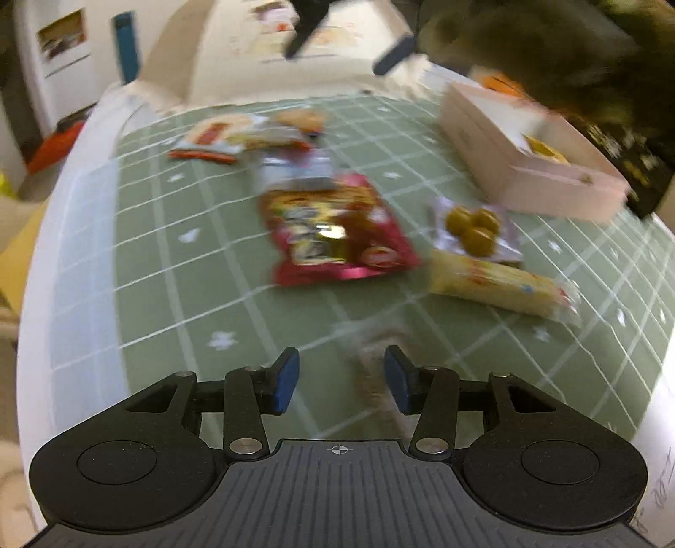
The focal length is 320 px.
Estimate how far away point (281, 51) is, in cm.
38.0
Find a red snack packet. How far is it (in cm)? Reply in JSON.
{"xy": [341, 232], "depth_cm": 20.7}
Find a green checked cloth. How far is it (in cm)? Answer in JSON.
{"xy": [200, 305], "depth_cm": 18.7}
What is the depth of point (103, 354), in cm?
15.7
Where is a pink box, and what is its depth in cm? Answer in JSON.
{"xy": [486, 124], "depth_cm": 26.5}
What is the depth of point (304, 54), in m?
0.388
